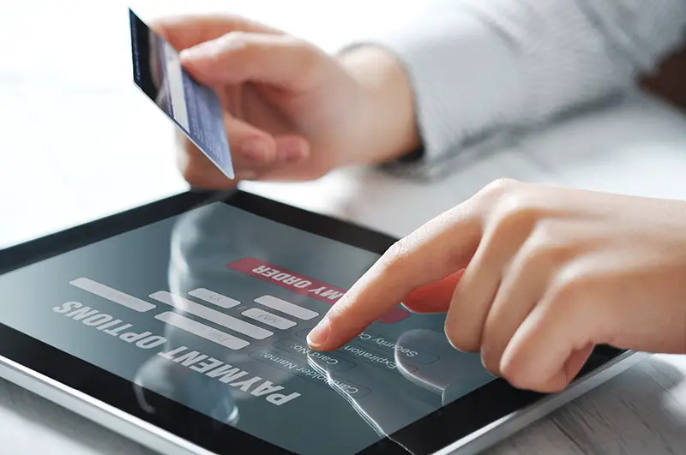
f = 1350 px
I'm curious how long the credit card near column 178, row 94 is.
[A] 0.090m [B] 0.127m [C] 0.045m [D] 0.064m
A
